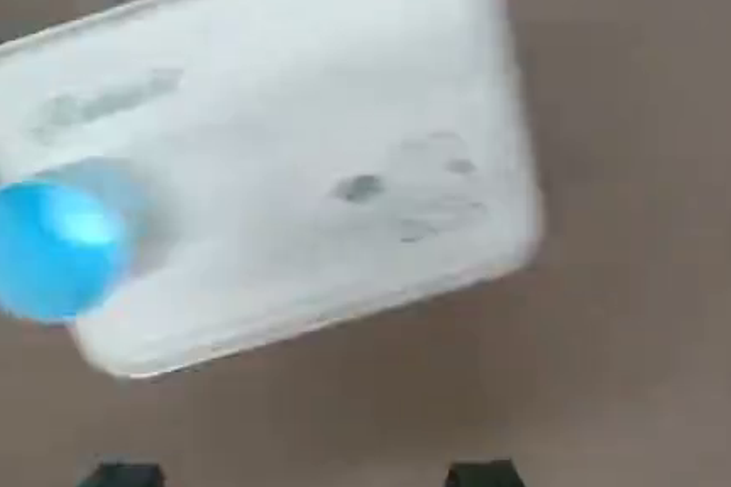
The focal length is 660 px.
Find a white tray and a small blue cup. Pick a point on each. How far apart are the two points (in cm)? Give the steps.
White tray: at (315, 97), depth ≈ 38.7 cm
Small blue cup: at (43, 242), depth ≈ 35.6 cm
Offset across the image ≈ 17.1 cm
Depth offset = 38.7 - 35.6 = 3.1 cm
Distance = sqrt(offset across the image^2 + depth offset^2) = sqrt(17.1^2 + 3.1^2) = 17.4 cm
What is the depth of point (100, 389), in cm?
45.2
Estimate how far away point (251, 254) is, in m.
0.42
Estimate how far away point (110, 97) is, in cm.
37.8
